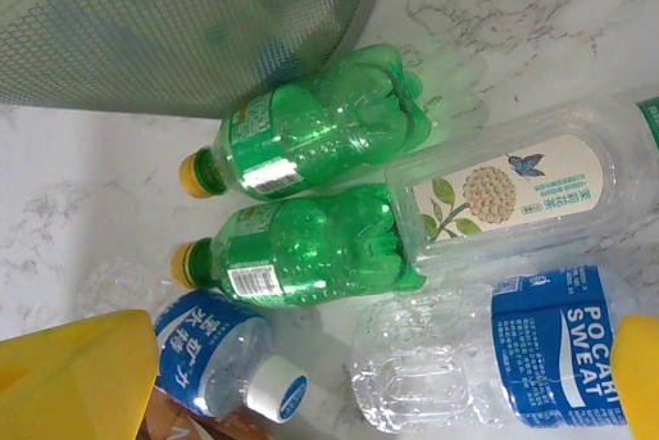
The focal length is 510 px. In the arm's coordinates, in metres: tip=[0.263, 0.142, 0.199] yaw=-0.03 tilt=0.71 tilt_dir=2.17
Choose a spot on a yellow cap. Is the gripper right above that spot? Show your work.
Yellow cap: at (195, 189)
Going straight down, the gripper lands at: (551, 255)
Offset right in the image: about -0.204 m
Offset up in the image: about 0.036 m
Image right, in the arm's axes = (cos(yaw), sin(yaw)) = (cos(-0.03), sin(-0.03)) = (1.000, -0.030)
Image up, in the arm's axes = (-sin(yaw), cos(yaw)) = (0.030, 1.000)
Move = offset right * image right + offset up * image up = -0.204 * (1.000, -0.030) + 0.036 * (0.030, 1.000) = (-0.203, 0.042) m
Goal = tip + move = (0.263, 0.142) + (-0.203, 0.042) = (0.060, 0.184) m
Length of the move = sqrt((-0.203)^2 + 0.042^2) = 0.207 m
Lined up (within 0.02 m)? 0.207 >= 0.02, so no
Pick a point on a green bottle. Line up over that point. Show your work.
Green bottle: at (349, 116)
Going straight down, the gripper lands at: (551, 255)
Offset right in the image: about -0.085 m
Offset up in the image: about 0.069 m
Image right, in the arm's axes = (cos(yaw), sin(yaw)) = (cos(-0.03), sin(-0.03)) = (1.000, -0.030)
Image up, in the arm's axes = (-sin(yaw), cos(yaw)) = (0.030, 1.000)
Move = offset right * image right + offset up * image up = -0.085 * (1.000, -0.030) + 0.069 * (0.030, 1.000) = (-0.083, 0.072) m
Goal = tip + move = (0.263, 0.142) + (-0.083, 0.072) = (0.180, 0.214) m
Length of the move = sqrt((-0.083)^2 + 0.072^2) = 0.110 m
Lined up before the move (within 0.02 m)? 0.110 >= 0.02, so no
